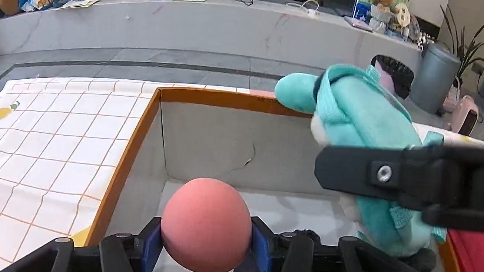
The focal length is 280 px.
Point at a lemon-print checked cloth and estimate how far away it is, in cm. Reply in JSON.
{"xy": [25, 178], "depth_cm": 28.4}
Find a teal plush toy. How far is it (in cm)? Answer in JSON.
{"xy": [354, 111], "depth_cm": 10.9}
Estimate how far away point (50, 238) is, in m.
0.23
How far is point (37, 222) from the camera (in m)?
0.24
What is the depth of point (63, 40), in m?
1.55
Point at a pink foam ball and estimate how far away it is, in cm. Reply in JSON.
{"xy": [206, 218], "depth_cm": 12.1}
